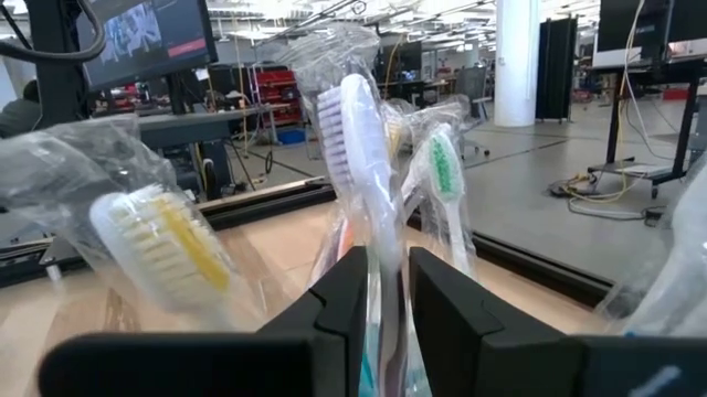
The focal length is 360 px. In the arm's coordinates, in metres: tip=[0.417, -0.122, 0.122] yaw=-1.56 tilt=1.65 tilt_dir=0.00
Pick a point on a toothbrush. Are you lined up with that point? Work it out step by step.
Toothbrush: pixel (445, 169)
Where the gripper would land if lowered straight down: below the picture
Offset right in the picture ~ 0.032 m
Offset up in the picture ~ 0.055 m
Picture right, in the arm's axes = (cos(yaw), sin(yaw)) = (cos(-1.56), sin(-1.56)) = (0.011, -1.000)
Picture up, in the arm's axes = (-sin(yaw), cos(yaw)) = (1.000, 0.011)
Move = offset right * picture right + offset up * picture up = 0.032 * (0.011, -1.000) + 0.055 * (1.000, 0.011) = (0.055, -0.031) m
Goal = tip + move = (0.417, -0.122) + (0.055, -0.031) = (0.472, -0.153) m
Length of the move = sqrt(0.055**2 + (-0.031)**2) = 0.063 m
Lined up (within 0.02 m)? 0.063 >= 0.02, so no
